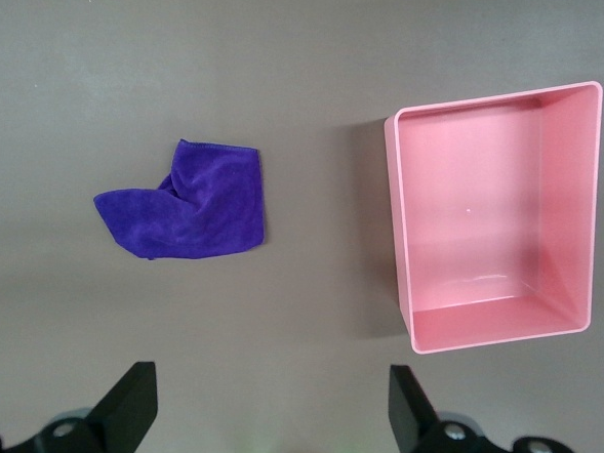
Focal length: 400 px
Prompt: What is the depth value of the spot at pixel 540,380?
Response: 66.1 centimetres

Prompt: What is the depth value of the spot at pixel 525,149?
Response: 56.3 centimetres

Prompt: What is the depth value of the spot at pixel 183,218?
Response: 55.5 centimetres

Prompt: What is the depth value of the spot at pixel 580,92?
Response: 47.4 centimetres

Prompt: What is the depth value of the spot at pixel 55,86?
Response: 53.4 centimetres

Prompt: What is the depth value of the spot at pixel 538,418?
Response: 68.0 centimetres

